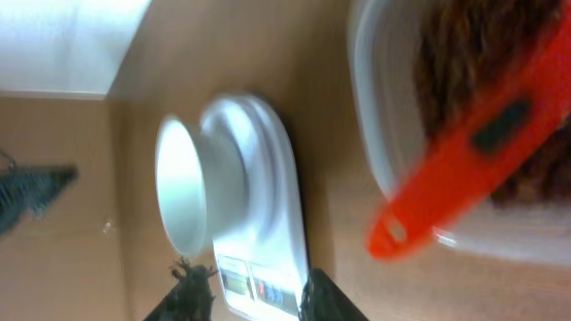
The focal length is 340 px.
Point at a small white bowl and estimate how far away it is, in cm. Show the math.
Position in the image: (199, 171)
Endpoints: (201, 132), (201, 251)
Apparent span = 251 - 132 = 119 px
Real span ≈ 9.7 cm
Distance = focal length · real span / apparent span = 340 · 9.7 / 119 = 27.7 cm
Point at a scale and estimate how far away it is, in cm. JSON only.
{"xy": [259, 250], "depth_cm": 31.0}
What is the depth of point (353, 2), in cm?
23.3
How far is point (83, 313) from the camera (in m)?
0.93
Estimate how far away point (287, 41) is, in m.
0.30
